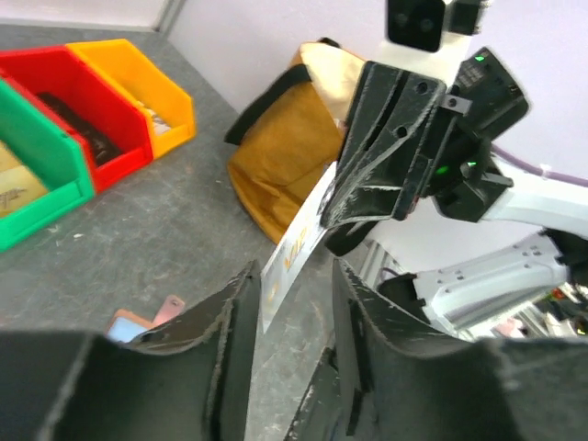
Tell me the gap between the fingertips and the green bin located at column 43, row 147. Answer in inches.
16

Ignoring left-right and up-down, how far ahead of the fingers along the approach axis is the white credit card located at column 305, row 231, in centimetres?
5

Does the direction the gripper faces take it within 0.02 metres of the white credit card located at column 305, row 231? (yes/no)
No

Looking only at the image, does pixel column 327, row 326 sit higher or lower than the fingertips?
Lower

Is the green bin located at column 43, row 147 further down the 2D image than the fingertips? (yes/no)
No

